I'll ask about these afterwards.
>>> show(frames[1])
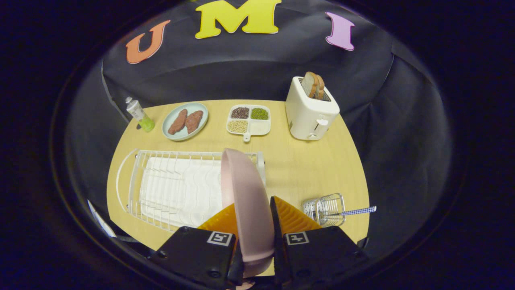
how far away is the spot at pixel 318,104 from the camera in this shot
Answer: Roughly 33.0 cm.
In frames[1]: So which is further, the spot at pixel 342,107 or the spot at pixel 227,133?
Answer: The spot at pixel 342,107.
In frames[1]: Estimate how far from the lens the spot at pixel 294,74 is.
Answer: Roughly 52.0 cm.
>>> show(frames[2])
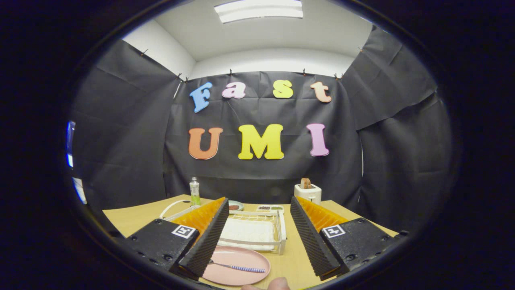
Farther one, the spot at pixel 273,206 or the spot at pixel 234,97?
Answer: The spot at pixel 234,97.
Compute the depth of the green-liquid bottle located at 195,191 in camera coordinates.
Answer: Roughly 65.5 cm.
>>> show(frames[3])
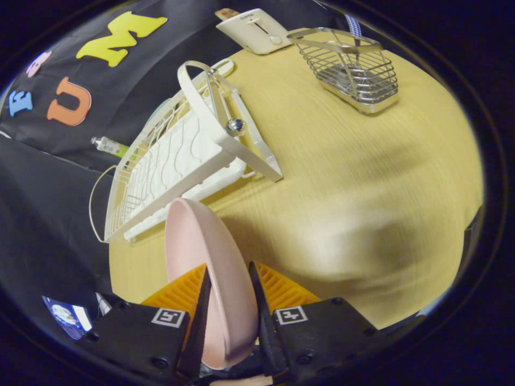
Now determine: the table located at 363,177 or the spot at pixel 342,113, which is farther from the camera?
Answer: The spot at pixel 342,113.
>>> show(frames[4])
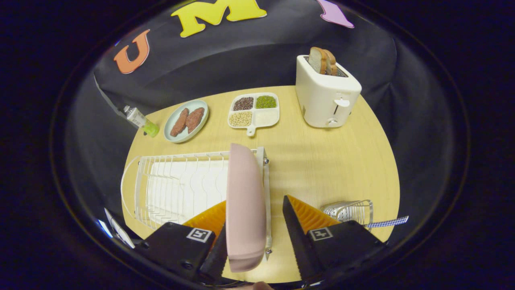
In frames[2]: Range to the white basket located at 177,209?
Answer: Roughly 52.7 cm.
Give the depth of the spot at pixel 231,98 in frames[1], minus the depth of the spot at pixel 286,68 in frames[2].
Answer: -60.7 cm.
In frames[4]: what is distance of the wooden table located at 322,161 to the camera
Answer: Roughly 30.6 cm.
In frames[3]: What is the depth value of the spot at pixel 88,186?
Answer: Roughly 64.4 cm.
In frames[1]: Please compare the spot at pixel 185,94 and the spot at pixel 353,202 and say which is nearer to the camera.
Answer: The spot at pixel 353,202.
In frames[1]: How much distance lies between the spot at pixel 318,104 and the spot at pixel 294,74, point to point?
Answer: Roughly 33.1 cm.
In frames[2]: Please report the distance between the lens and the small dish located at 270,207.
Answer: Roughly 72.6 cm.
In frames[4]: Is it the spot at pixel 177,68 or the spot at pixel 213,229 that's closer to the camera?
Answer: The spot at pixel 213,229.
